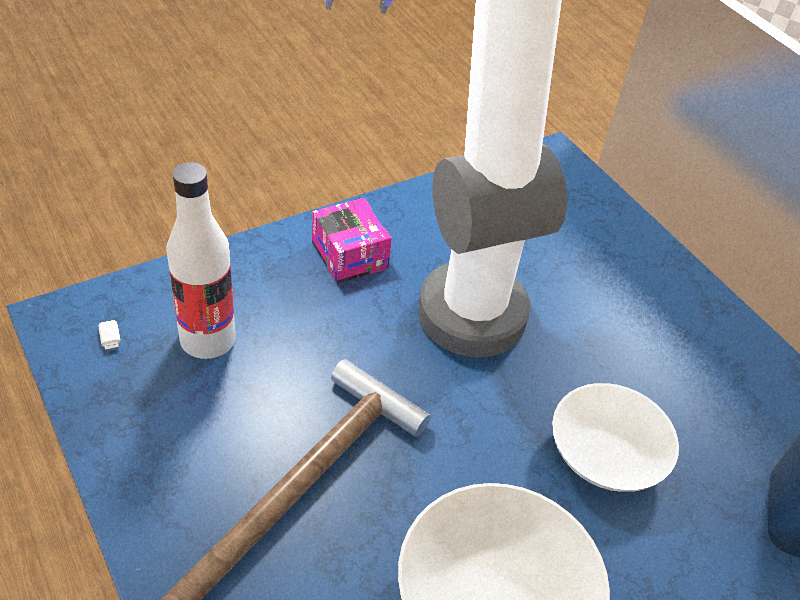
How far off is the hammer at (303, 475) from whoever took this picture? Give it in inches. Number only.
33.3

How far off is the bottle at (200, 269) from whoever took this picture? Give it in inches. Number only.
33.9

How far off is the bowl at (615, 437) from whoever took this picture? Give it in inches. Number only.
36.7

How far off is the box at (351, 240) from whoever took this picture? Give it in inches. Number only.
40.4

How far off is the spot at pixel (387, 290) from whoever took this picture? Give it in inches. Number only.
41.3

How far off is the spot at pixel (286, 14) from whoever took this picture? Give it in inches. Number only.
126.0

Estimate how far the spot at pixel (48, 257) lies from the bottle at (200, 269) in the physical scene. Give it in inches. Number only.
63.6

